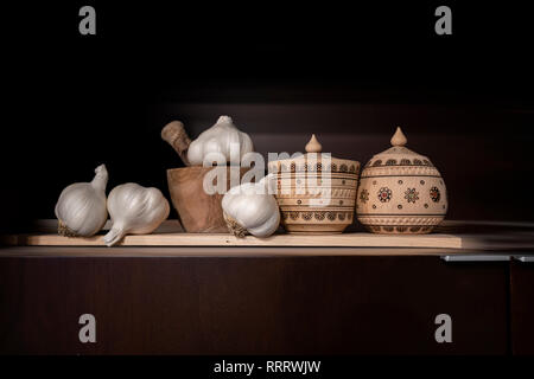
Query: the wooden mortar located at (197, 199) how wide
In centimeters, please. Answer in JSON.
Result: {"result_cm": 8.5}
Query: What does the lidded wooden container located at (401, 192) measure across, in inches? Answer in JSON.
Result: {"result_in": 3.4}
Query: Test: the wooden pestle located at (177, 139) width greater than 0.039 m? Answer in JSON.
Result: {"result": false}
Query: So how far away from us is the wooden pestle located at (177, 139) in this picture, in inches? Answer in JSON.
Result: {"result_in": 28.6}
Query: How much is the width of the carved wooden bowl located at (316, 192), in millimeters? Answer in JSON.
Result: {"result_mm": 86}
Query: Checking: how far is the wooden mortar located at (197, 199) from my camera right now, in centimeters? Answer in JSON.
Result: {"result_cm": 69.3}
